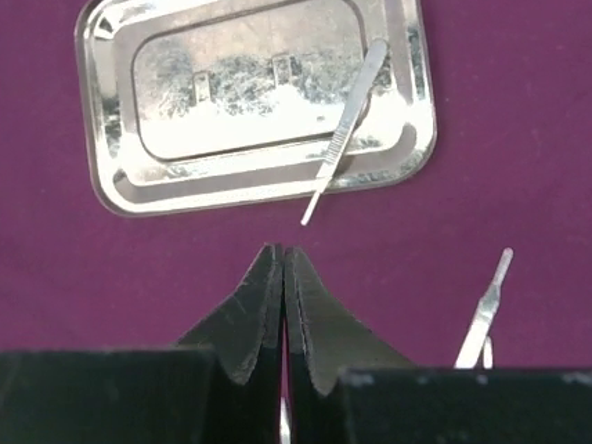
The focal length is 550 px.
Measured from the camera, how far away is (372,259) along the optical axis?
0.348 m

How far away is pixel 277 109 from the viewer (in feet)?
1.176

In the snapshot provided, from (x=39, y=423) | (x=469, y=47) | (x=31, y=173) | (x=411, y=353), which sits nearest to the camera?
(x=39, y=423)

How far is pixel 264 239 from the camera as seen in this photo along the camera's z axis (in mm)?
368

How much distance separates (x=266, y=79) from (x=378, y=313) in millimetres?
169

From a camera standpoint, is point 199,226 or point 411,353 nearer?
point 411,353

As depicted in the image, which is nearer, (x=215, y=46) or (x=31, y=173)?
(x=215, y=46)

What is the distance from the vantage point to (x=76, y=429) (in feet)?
0.104

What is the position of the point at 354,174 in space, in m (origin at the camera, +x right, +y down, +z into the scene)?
(0.037, -0.030, 0.344)

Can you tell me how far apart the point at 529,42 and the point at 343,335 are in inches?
11.19

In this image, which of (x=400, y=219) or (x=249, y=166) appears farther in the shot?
(x=249, y=166)

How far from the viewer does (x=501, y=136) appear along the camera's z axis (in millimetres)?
319

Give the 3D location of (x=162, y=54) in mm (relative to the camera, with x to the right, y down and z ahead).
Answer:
(-95, -120, 382)

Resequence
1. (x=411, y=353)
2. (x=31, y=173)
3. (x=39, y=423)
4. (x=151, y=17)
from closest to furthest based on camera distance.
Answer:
(x=39, y=423)
(x=411, y=353)
(x=151, y=17)
(x=31, y=173)

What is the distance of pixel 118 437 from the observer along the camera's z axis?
0.104ft

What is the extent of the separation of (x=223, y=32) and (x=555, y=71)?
0.694 ft

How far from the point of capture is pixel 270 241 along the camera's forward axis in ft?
1.205

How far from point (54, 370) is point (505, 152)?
0.320 metres

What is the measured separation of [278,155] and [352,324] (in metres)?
0.275

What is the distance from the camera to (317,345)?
8.2 cm

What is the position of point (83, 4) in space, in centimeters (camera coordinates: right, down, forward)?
(-16.1, -16.5, 40.1)

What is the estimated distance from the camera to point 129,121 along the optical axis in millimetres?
393

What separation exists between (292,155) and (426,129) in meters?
0.087
